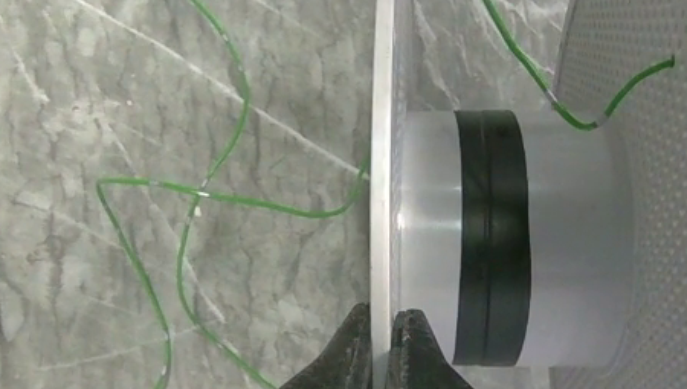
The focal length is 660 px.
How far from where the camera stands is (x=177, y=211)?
0.273 meters

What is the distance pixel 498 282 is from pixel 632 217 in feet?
0.125

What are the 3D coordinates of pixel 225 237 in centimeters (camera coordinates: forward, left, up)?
(28.0, 4.8, -1.8)

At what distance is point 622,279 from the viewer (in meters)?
0.161

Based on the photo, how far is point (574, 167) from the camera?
0.171 meters

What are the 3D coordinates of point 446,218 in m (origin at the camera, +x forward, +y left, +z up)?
(0.171, -0.027, -0.006)

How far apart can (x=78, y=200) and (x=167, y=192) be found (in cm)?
3.2

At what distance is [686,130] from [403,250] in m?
0.072

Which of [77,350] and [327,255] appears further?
[327,255]

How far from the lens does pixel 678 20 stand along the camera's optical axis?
0.141 metres

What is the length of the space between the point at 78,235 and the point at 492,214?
0.164 metres

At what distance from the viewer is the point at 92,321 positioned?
260mm

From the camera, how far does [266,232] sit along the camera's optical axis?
11.27 inches

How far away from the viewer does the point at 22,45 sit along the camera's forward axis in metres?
0.253

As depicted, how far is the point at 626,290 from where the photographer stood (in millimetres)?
161

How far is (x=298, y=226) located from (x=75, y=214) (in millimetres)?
87

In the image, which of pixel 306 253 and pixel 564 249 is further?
pixel 306 253

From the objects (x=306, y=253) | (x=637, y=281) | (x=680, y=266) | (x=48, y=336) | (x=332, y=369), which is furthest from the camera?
(x=306, y=253)

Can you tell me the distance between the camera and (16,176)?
25.2cm

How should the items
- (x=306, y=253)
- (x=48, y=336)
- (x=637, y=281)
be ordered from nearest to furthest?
(x=637, y=281)
(x=48, y=336)
(x=306, y=253)

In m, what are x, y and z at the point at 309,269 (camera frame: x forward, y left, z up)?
(0.293, 0.014, -0.033)

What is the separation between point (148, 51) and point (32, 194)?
0.069 meters
